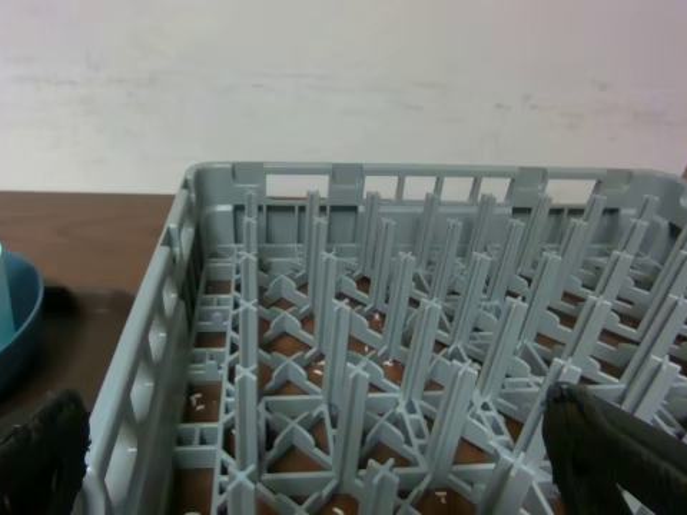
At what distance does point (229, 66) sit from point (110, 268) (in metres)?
0.264

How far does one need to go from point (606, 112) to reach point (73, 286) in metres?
0.637

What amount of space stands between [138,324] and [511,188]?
37.2 centimetres

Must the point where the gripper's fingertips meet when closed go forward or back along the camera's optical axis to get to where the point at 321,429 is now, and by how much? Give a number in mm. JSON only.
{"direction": "forward", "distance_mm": 194}

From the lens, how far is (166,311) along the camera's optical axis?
0.272 meters

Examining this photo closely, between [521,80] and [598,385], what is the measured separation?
0.374 metres

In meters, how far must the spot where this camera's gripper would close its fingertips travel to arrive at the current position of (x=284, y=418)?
0.200

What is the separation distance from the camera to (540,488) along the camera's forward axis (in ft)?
0.869

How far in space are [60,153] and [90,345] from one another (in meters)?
0.324

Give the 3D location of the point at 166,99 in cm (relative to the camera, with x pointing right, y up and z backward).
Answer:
(-20.9, 18.7, -53.1)

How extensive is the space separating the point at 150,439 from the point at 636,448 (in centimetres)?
21.1

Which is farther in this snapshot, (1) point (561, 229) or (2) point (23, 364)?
(1) point (561, 229)

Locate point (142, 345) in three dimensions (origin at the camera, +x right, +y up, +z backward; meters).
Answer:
(-0.098, -0.043, -0.218)

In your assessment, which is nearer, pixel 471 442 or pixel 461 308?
pixel 471 442

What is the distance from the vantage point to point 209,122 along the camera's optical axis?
0.551 m

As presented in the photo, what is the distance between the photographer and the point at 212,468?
0.869 feet

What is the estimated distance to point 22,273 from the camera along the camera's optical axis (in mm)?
340

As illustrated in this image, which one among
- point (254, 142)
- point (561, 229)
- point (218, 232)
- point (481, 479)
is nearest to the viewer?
point (481, 479)

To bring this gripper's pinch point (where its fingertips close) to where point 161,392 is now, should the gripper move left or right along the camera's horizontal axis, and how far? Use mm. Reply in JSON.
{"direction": "left", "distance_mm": 92}

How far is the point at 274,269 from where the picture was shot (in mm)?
437

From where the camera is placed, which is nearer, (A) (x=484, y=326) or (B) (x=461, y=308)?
(B) (x=461, y=308)

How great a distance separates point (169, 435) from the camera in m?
0.255

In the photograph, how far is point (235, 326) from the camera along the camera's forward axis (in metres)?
0.369

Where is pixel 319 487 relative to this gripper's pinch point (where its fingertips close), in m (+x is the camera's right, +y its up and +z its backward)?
(-0.005, -0.091, -0.158)

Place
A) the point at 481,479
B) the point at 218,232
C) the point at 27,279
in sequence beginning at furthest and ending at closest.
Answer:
the point at 218,232
the point at 27,279
the point at 481,479

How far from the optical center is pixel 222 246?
1.449ft

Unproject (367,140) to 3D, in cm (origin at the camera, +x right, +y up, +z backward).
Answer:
(2.8, 14.6, -58.5)
